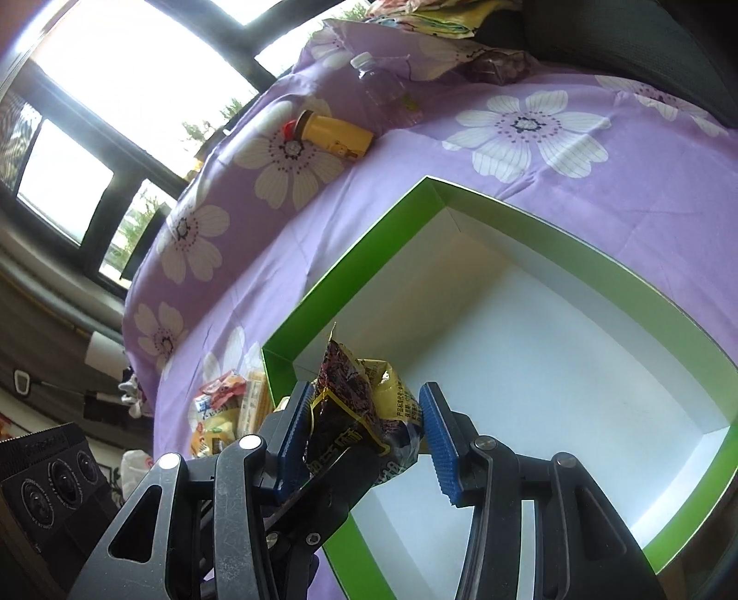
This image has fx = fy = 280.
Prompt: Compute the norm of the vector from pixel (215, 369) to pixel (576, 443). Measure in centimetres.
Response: Straight-line distance, pixel (215, 369) to pixel (576, 443): 48.5 centimetres.

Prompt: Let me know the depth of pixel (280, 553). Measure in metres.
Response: Looking through the camera, pixel (280, 553) is about 0.061 metres away.

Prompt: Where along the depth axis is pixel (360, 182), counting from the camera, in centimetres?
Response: The z-distance from the camera to pixel (360, 182) is 40.0 centimetres.

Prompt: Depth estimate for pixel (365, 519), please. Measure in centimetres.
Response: From the viewpoint of this photo, pixel (365, 519) is 17.7 centimetres away.

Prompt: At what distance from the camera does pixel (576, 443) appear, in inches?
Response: Pixel (576, 443) has a depth from the camera of 4.8 inches.

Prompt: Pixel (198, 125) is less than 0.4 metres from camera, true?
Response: No

